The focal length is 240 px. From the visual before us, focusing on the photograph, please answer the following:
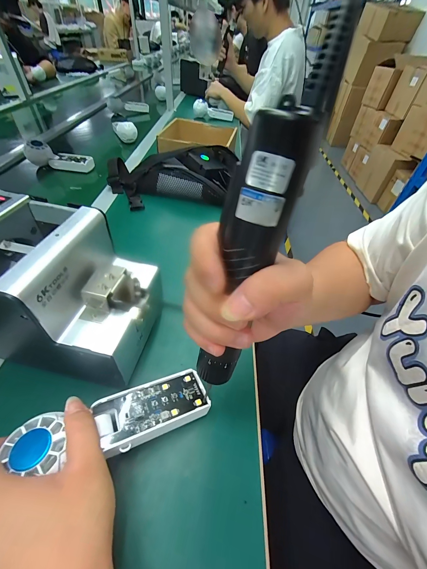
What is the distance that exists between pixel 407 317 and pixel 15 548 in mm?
347

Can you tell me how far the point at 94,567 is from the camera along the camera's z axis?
14.1 centimetres

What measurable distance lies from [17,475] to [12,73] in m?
1.602

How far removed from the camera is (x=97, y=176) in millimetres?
660

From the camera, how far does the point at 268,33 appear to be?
1046 mm

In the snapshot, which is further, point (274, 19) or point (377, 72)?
point (377, 72)

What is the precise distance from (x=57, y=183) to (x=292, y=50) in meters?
1.040

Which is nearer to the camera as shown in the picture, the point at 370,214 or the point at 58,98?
the point at 58,98

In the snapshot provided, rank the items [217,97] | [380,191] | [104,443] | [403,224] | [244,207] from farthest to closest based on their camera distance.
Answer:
[380,191]
[217,97]
[403,224]
[104,443]
[244,207]

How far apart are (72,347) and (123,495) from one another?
137 mm

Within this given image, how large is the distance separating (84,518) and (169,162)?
583 mm

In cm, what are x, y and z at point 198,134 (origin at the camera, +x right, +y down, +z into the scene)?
(-4.9, -48.8, 78.7)

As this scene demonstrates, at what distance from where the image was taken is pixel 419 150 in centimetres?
160.6

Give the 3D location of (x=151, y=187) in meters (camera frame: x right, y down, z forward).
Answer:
(-0.141, -0.220, 0.551)

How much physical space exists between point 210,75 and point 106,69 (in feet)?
3.782

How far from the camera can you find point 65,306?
239mm

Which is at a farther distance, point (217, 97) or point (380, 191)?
point (380, 191)

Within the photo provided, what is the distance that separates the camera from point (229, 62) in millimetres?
1280

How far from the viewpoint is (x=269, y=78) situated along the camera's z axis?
942 mm

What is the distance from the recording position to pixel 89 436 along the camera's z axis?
190mm

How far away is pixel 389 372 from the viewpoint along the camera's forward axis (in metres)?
0.260

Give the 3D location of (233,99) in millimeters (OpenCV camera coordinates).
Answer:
(88, -830, 1083)

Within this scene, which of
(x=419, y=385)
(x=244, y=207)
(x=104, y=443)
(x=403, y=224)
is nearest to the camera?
(x=244, y=207)
